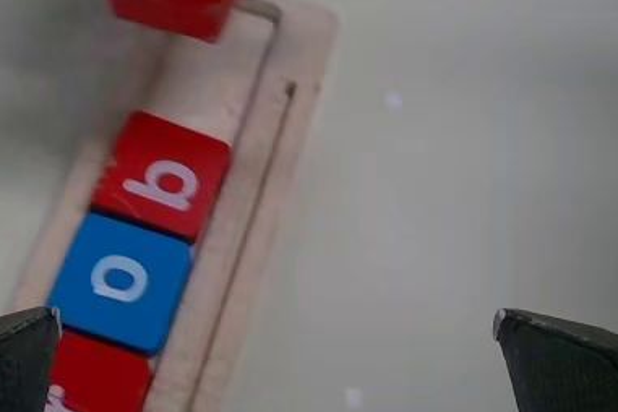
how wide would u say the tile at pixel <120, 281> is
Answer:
3.1 centimetres
